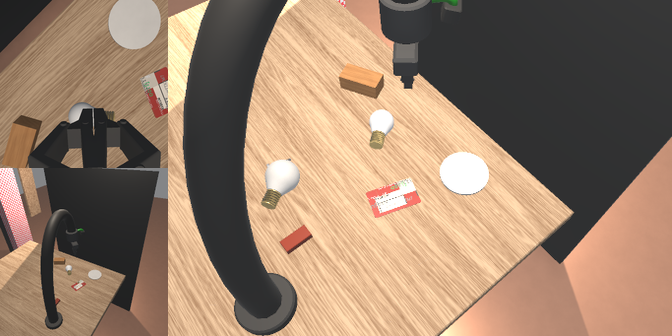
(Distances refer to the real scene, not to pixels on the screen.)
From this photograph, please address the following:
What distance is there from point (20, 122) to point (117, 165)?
0.207 m

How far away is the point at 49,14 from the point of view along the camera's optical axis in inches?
42.79

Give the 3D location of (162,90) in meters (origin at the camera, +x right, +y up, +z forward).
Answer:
(0.148, -0.013, 0.284)

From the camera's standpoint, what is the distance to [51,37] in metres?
0.270

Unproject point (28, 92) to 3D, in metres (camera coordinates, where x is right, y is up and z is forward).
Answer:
(-0.101, -0.015, 0.290)

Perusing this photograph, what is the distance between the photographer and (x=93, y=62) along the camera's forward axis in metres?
0.277

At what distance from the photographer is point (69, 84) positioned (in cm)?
28.6

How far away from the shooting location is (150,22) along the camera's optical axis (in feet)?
0.845

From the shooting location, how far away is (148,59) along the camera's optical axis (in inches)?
10.78

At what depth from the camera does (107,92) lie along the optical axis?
0.287m

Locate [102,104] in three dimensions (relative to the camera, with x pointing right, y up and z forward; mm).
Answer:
(36, -38, 292)

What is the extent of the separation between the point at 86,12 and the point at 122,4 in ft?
0.206

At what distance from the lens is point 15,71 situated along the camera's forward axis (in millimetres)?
283

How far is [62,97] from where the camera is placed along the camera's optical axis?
291mm
